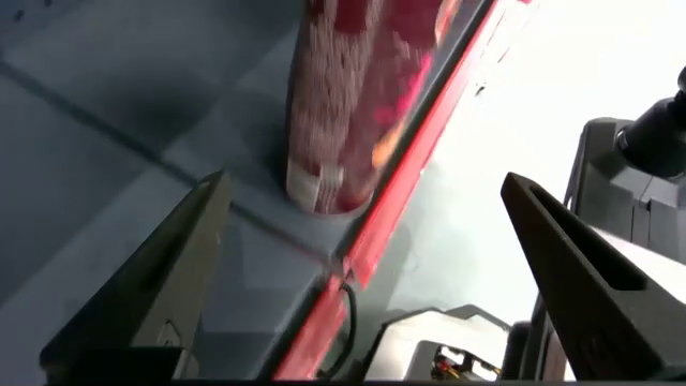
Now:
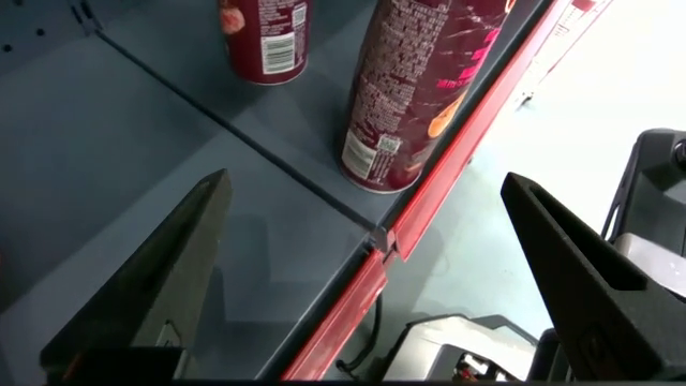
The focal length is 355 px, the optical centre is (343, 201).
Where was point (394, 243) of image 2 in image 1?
[351, 270]
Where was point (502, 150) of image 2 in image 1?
[461, 141]
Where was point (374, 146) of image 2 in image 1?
[317, 175]
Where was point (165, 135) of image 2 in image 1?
[85, 176]
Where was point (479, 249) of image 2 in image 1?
[447, 241]
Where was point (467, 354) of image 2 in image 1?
[443, 347]
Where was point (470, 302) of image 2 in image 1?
[442, 294]
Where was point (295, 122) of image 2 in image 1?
[234, 149]
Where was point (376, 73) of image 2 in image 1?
[307, 104]
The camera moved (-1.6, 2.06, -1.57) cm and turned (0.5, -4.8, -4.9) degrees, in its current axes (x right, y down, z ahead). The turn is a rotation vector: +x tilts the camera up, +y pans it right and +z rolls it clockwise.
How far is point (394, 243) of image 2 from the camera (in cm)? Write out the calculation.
In image 1: (351, 270)
Lens distortion: small
With the camera's turn undone = (351, 270) rotated by (-0.5, 4.8, 4.9) degrees = (375, 275)
Parallax in y = 275 - 243 = 32 px
Pixels from centre = 275 - 201 = 74 px
Depth = (focal length * move down - pixels from centre * move ahead) / parallax = (355 * 2.06 - 74 * (-1.57)) / 32 = (731.3 - (-116.18)) / 32 = 847.48 / 32 = 26.5 cm
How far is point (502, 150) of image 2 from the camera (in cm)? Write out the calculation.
In image 1: (461, 141)
Lens distortion: small
With the camera's turn undone = (461, 141) rotated by (-0.5, 4.8, 4.9) degrees = (500, 154)
Parallax in y = 154 - 150 = 4 px, too small to triangulate
Depth by eye ≈ 152.4 cm
